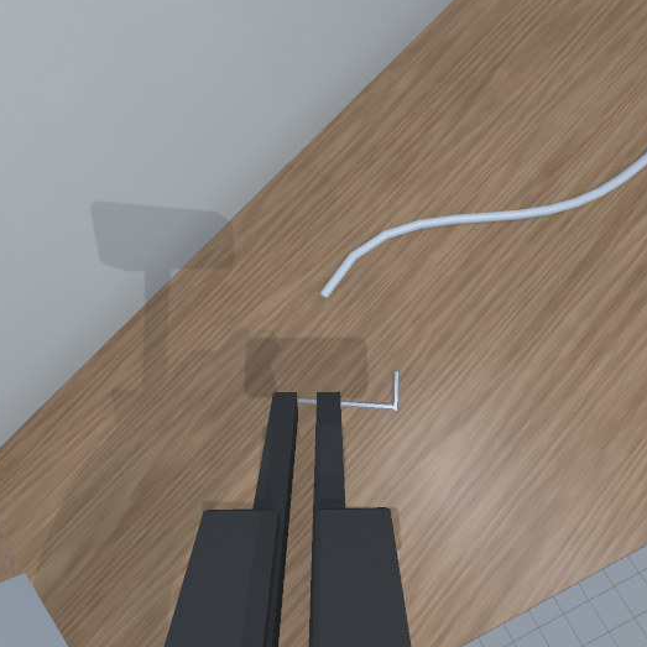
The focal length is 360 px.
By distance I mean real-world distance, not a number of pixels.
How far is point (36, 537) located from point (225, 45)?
313mm

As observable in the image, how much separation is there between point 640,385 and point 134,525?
12.33 inches

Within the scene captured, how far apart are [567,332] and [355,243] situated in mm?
146

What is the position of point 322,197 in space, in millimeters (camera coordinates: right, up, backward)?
(0, 94, -270)

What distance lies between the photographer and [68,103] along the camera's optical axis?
0.155 metres

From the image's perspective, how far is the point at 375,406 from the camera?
0.724ft

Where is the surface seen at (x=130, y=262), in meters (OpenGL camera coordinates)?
(-0.123, 0.039, -0.234)

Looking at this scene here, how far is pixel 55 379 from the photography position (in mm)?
252

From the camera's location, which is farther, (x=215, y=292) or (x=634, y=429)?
(x=215, y=292)

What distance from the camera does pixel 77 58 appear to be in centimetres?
14.7

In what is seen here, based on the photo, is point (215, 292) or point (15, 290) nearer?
point (15, 290)

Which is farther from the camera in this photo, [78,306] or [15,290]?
[78,306]

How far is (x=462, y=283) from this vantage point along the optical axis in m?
0.236

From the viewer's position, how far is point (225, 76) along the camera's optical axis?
0.650 ft

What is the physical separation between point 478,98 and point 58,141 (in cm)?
27.5

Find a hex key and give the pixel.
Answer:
[366,403]

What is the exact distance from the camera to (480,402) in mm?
215

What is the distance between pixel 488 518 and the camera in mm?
198
